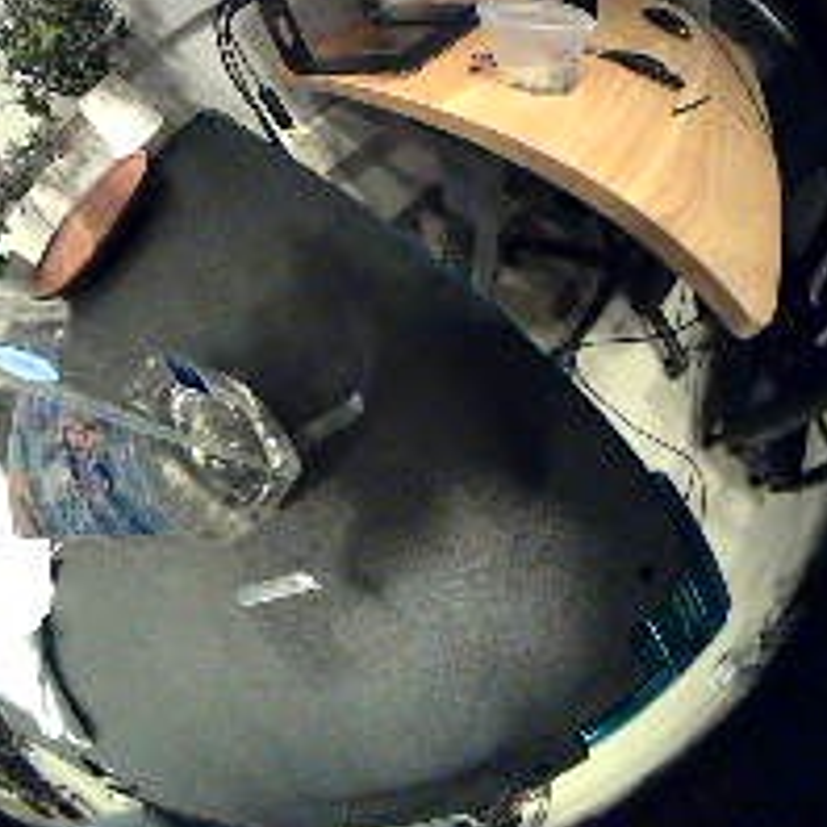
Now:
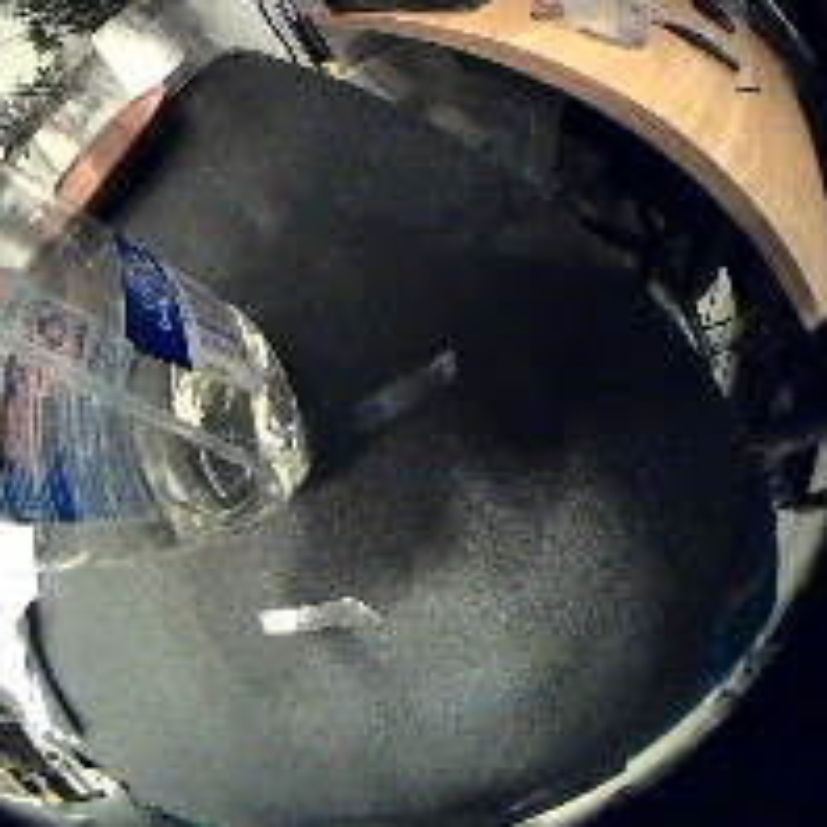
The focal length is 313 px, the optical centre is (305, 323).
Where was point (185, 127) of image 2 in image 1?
[167, 190]
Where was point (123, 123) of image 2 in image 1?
[110, 183]
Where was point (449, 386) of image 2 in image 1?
[361, 408]
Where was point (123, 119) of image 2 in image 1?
[110, 179]
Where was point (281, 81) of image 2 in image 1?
[243, 149]
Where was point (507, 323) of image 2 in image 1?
[404, 360]
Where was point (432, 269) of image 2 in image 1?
[352, 322]
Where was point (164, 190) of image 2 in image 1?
[152, 252]
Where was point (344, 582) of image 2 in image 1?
[297, 554]
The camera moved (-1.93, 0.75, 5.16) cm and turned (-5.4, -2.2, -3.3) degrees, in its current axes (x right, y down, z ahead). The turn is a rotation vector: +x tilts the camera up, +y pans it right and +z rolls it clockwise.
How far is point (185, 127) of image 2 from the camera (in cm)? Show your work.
In image 1: (167, 190)
Lens distortion: too large to triangulate
Depth: about 32.0 cm
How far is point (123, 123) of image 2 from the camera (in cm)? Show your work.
In image 1: (110, 183)
Lens distortion: too large to triangulate
Depth: about 36.3 cm
